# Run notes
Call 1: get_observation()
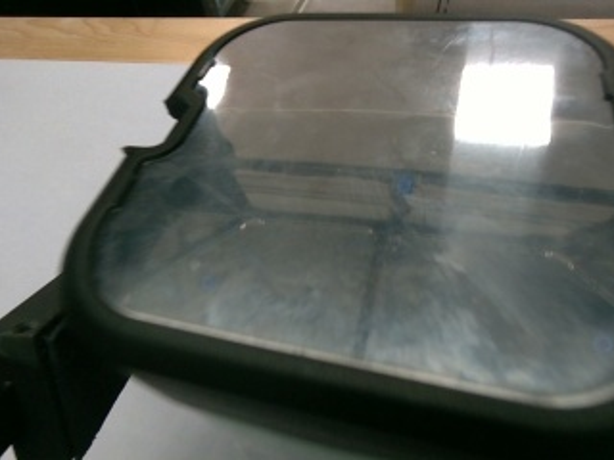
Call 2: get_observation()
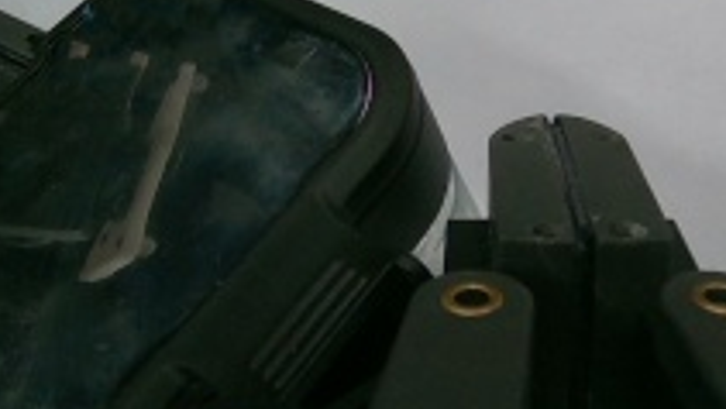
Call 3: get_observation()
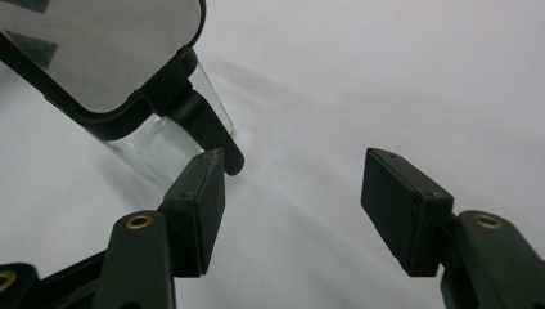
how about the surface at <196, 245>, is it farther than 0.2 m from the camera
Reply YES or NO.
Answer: NO
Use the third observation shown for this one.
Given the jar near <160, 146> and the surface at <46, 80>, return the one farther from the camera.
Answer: The jar near <160, 146>
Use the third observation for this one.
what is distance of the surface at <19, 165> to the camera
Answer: Around 0.254 m
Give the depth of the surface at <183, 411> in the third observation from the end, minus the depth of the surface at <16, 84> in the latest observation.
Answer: -0.212 m
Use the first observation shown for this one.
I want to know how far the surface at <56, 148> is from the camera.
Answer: Around 0.217 m
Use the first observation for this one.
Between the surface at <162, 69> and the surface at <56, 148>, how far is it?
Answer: Around 0.078 m
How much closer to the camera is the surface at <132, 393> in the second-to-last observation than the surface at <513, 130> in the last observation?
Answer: 0.078 m
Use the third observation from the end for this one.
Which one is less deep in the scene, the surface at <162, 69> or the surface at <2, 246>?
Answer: The surface at <2, 246>
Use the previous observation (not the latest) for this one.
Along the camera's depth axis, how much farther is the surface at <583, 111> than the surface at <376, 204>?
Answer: Around 0.094 m
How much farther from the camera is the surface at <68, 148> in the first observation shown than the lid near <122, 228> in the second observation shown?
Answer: 0.114 m
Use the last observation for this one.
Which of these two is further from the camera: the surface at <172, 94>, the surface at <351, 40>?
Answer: The surface at <351, 40>
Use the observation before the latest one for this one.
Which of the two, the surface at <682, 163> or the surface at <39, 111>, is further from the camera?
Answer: The surface at <682, 163>
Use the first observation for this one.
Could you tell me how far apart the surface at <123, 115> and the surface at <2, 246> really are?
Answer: Around 0.090 m
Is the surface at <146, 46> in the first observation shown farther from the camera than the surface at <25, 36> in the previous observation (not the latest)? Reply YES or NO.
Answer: YES
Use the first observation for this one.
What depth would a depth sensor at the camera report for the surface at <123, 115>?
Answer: Around 0.229 m
